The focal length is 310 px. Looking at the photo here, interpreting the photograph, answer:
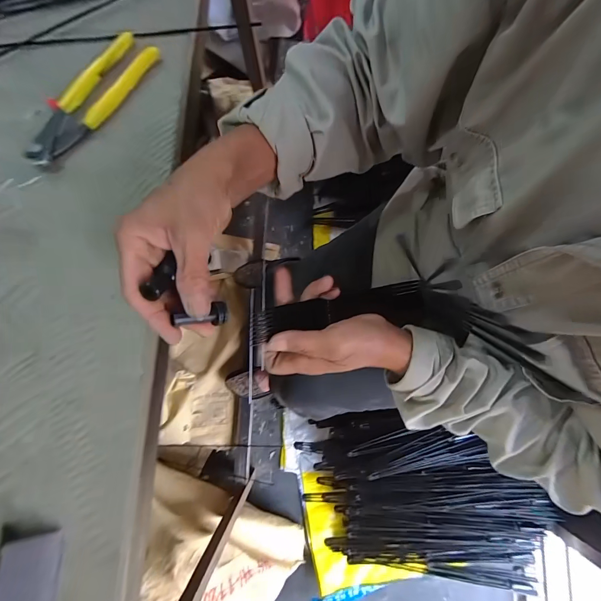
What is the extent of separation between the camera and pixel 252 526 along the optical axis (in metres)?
0.817

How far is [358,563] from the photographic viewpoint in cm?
89.9

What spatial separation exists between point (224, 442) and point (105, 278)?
76.2cm

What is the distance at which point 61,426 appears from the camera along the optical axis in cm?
25.8

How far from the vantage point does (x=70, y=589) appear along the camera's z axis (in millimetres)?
234

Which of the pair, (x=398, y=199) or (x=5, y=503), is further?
(x=398, y=199)

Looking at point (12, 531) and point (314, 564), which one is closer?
point (12, 531)

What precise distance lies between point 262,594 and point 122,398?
0.779m

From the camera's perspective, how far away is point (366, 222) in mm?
495

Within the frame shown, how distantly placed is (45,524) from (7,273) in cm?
21.9

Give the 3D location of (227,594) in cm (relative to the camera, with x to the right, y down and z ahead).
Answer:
(-14.9, 60.4, 63.4)

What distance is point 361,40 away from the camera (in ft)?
0.818

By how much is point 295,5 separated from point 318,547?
180.7 cm

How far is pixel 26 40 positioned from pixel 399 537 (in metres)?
1.259

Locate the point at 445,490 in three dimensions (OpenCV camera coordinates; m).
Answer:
(0.382, 0.501, 0.813)

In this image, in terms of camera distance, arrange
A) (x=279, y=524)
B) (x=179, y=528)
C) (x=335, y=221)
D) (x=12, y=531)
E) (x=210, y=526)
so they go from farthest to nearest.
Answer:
(x=335, y=221)
(x=279, y=524)
(x=210, y=526)
(x=179, y=528)
(x=12, y=531)

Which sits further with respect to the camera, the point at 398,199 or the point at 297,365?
the point at 398,199

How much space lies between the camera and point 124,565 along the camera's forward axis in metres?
0.239

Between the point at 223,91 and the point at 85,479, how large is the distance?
1075 mm

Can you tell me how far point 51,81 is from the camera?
1.093ft

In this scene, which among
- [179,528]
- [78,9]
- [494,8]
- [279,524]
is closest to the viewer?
[494,8]

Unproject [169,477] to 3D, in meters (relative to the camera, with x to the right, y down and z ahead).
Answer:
(-0.312, 0.422, 0.735)

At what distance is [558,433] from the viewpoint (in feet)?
0.822
